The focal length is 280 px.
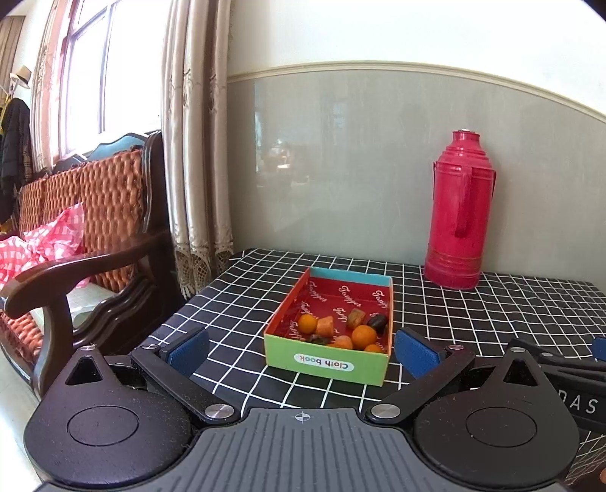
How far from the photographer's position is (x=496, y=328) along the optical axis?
1.397 ft

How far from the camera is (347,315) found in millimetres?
494

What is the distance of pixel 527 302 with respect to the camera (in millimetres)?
496

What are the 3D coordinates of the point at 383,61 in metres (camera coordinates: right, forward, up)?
(0.213, 0.582, 0.520)

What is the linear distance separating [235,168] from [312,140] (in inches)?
9.81

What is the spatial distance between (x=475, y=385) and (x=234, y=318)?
448 mm

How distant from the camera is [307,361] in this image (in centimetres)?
34.7

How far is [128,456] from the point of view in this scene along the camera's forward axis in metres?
0.038

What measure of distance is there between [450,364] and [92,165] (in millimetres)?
1223

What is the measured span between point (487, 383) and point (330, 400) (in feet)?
0.941

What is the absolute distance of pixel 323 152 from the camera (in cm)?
71.9

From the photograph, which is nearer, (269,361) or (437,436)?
(437,436)

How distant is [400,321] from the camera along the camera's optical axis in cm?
47.6

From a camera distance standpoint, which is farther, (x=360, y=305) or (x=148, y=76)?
(x=148, y=76)

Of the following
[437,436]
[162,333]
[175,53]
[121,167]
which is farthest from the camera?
[121,167]

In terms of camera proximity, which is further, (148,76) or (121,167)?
(148,76)

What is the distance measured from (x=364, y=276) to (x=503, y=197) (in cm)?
46.9

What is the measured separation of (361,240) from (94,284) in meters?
0.905

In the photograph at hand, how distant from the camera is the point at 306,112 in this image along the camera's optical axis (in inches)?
27.34

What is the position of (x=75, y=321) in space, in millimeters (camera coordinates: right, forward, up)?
(-596, 552, -160)

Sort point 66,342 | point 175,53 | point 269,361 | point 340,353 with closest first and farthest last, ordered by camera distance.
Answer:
1. point 340,353
2. point 269,361
3. point 66,342
4. point 175,53

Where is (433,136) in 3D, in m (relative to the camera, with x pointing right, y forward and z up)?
(0.335, 0.615, 0.317)

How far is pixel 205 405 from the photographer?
6.2 centimetres
